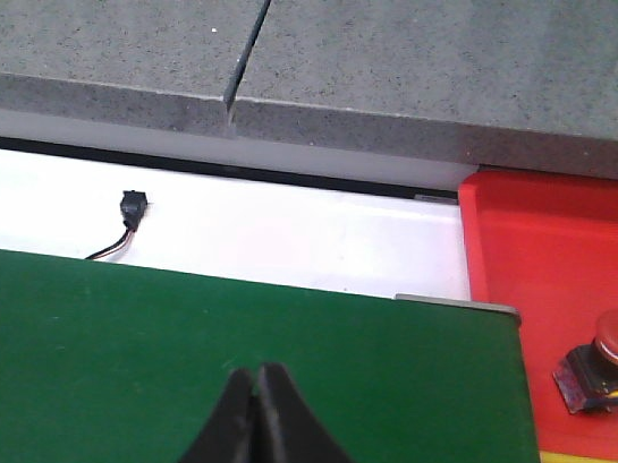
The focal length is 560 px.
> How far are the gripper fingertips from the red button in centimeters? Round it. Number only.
31
